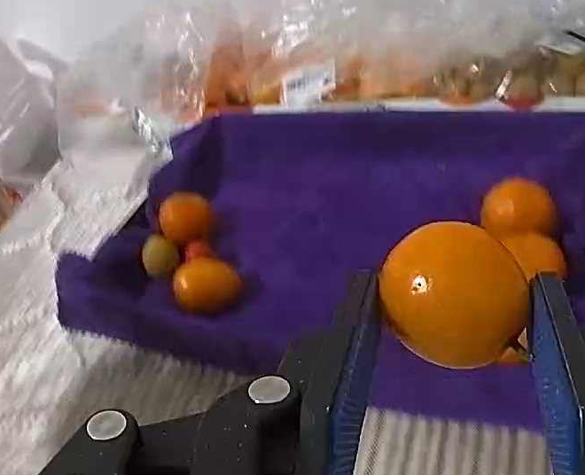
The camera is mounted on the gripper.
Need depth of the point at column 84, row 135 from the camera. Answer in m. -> around 0.590 m
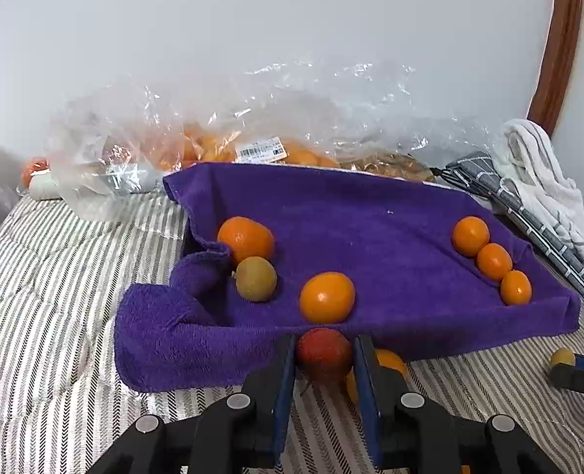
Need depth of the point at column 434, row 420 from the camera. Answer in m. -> around 0.061 m
